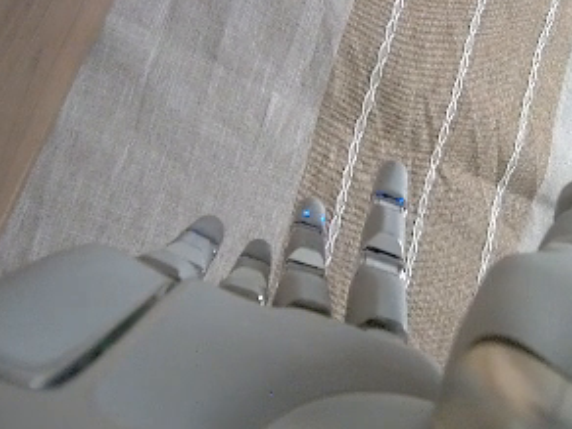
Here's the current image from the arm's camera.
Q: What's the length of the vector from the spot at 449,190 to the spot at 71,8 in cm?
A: 43.7
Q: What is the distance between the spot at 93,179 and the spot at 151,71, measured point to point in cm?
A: 12.0
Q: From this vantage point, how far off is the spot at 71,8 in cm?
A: 42.3
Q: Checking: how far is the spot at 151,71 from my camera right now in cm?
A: 50.2
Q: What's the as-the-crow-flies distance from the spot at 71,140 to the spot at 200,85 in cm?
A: 13.6
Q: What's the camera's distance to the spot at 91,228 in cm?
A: 49.1
